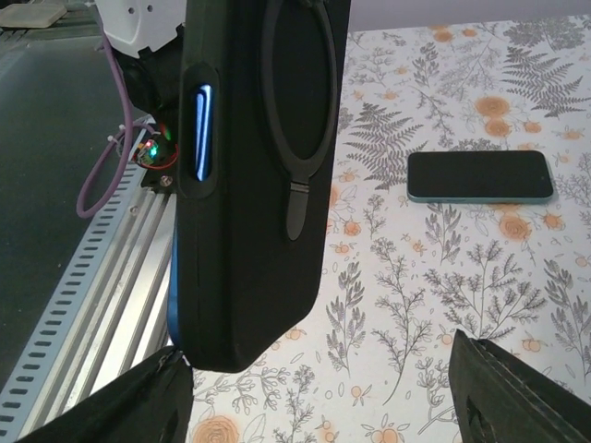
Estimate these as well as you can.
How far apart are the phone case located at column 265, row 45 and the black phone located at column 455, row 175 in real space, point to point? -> about 0.379 metres
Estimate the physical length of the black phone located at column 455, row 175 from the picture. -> about 0.147 metres
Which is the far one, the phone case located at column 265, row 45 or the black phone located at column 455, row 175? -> the black phone
